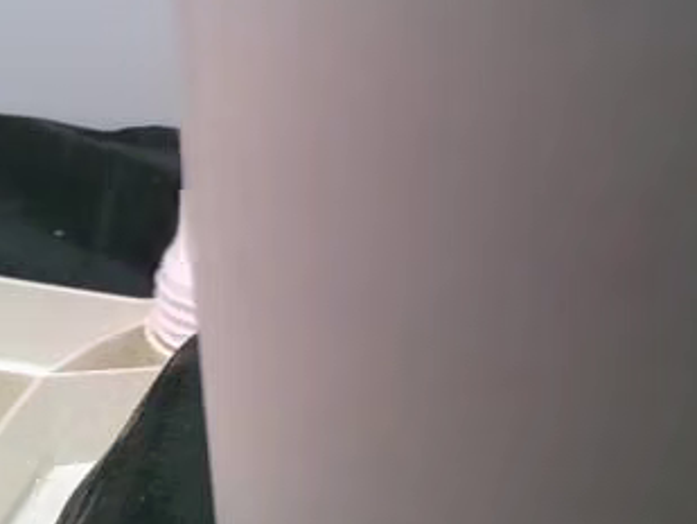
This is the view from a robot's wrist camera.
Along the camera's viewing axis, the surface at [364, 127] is 0.05 m out.
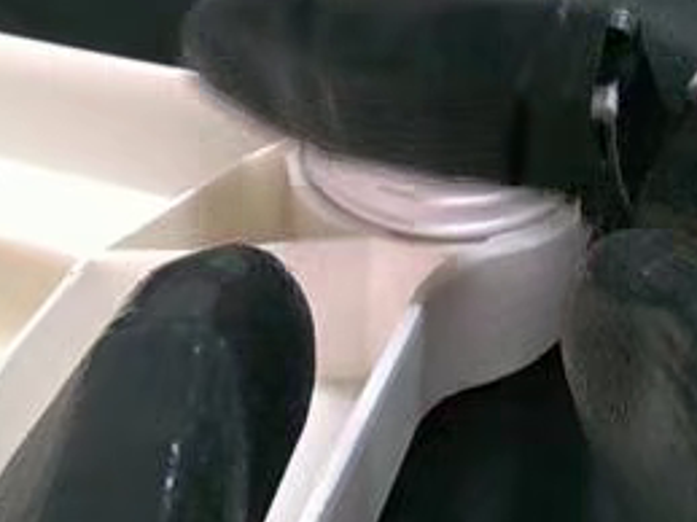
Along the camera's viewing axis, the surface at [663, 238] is 0.09 m out.
